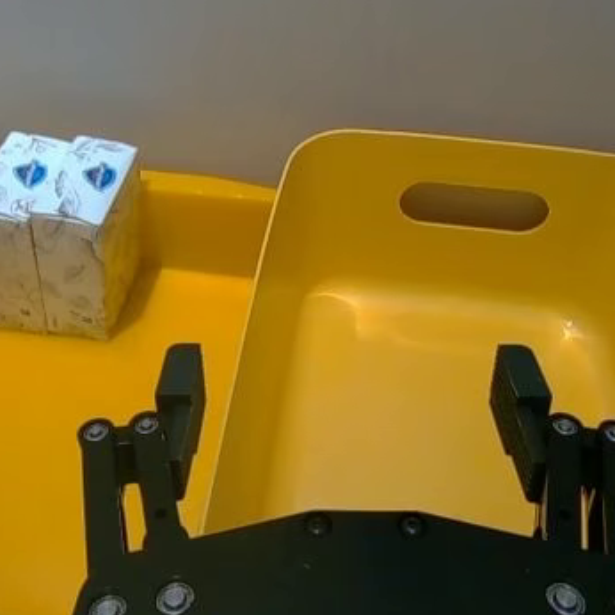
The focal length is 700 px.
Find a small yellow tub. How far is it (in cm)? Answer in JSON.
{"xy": [420, 253], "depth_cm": 41.0}
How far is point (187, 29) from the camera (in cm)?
34.6
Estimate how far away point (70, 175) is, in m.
0.349
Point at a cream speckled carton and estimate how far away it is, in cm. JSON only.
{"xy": [84, 228], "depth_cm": 33.4}
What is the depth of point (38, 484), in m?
0.344
